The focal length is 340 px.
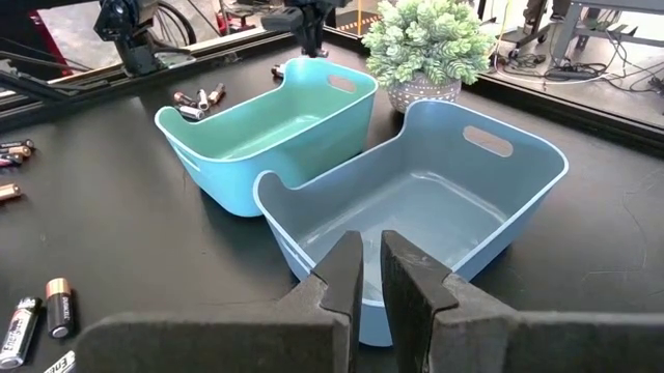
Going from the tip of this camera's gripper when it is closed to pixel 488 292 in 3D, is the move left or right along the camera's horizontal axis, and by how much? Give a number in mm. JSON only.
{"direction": "right", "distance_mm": 101}

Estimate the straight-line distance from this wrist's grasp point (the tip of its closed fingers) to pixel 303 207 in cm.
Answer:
17.2

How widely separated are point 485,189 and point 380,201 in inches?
3.75

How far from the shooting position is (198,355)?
0.035 m

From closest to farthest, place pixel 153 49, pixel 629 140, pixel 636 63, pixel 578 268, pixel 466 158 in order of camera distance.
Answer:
pixel 578 268 → pixel 466 158 → pixel 629 140 → pixel 153 49 → pixel 636 63

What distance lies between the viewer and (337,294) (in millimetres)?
65

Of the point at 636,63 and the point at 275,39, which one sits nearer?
the point at 275,39

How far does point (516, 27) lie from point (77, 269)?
344.6 cm

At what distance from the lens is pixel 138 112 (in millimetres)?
512

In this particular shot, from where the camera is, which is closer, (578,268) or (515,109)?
(578,268)

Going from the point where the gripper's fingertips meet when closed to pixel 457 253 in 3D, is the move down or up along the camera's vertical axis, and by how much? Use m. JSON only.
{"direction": "down", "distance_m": 0.035}

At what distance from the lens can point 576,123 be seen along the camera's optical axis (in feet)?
1.365

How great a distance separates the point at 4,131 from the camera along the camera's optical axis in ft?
1.592

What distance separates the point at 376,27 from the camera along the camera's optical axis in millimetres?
410

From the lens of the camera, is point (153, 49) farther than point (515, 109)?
Yes

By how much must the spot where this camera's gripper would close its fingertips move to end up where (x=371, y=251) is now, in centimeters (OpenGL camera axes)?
(1.9, -3.5, -16.8)

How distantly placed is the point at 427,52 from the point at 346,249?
1.134ft

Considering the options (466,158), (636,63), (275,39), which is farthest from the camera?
(636,63)

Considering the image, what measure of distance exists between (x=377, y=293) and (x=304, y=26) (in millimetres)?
425

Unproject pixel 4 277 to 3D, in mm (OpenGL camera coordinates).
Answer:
(-281, -77, -283)

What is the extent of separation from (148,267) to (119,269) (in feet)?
0.081

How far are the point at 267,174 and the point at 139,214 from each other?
17.9 cm

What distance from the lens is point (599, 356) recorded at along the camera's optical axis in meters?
0.034

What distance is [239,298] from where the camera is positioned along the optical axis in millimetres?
256

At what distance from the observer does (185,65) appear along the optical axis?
2.010 ft

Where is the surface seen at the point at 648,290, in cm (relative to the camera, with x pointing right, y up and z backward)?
(22.4, -7.5, -24.0)

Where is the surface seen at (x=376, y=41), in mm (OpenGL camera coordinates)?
(47, 173, -401)
